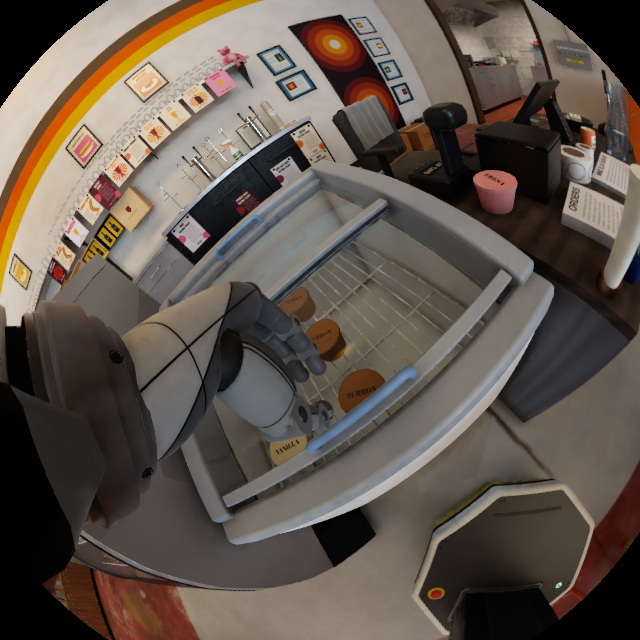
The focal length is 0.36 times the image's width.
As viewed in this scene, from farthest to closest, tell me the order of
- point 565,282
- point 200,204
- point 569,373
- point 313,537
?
point 200,204, point 313,537, point 569,373, point 565,282

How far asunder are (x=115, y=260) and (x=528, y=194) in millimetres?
3245

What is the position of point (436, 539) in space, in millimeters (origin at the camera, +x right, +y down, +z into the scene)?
(313, 590, 362)

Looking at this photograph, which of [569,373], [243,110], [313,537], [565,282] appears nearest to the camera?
[565,282]

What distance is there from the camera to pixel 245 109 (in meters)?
1.649

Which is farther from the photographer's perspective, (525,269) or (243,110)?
(243,110)

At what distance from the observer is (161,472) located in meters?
0.272

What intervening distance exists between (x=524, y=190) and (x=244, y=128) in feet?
8.314

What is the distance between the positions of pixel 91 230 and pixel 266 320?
9.997 feet

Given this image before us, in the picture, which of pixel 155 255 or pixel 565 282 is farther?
pixel 155 255

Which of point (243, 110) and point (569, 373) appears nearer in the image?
point (569, 373)

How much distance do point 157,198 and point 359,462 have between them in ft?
9.155

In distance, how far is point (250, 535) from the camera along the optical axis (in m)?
0.224

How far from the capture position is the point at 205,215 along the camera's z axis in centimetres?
159.0

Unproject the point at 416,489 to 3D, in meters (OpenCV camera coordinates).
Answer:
(0.364, 0.639, 0.655)

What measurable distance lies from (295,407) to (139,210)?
2617 mm

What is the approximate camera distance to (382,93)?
198.1 cm

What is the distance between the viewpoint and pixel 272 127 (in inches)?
74.71

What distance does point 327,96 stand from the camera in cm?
184.9

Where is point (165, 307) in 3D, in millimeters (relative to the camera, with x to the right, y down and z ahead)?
(-423, -34, 535)

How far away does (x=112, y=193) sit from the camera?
1.314 metres

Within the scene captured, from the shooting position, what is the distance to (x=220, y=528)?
0.268 m

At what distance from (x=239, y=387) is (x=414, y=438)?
0.218m
